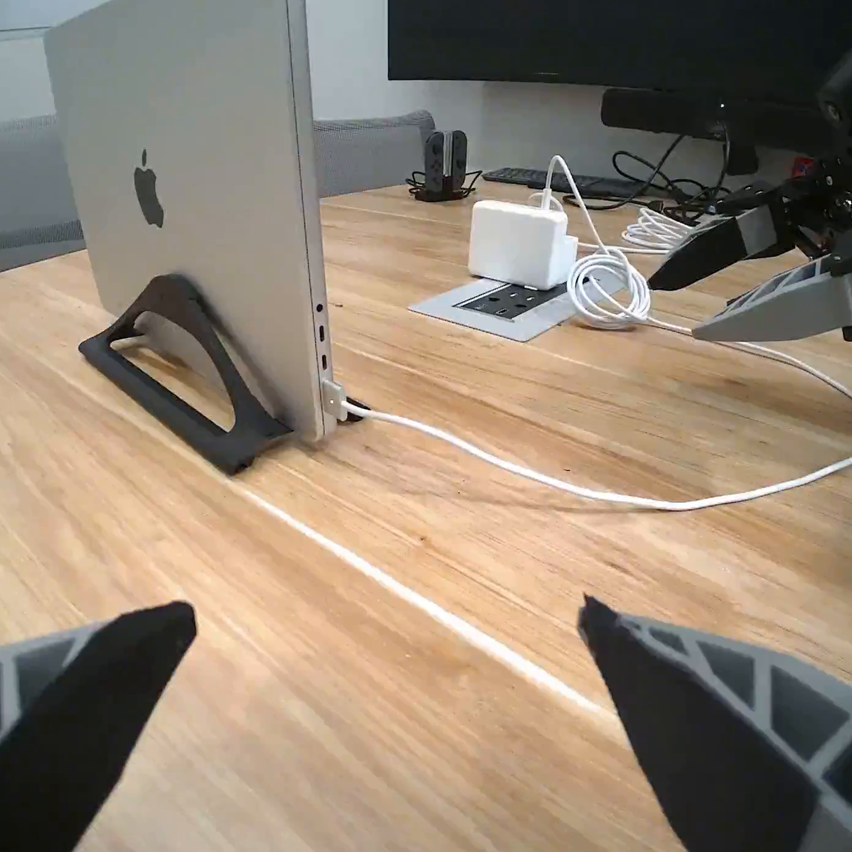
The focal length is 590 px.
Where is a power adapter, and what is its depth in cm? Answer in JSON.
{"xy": [519, 242], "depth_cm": 56.5}
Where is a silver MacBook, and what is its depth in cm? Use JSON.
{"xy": [182, 81], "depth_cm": 26.9}
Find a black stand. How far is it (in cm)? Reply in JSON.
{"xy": [171, 296], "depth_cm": 35.5}
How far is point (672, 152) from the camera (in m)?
1.120
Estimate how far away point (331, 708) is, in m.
0.195
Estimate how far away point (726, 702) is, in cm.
6.7
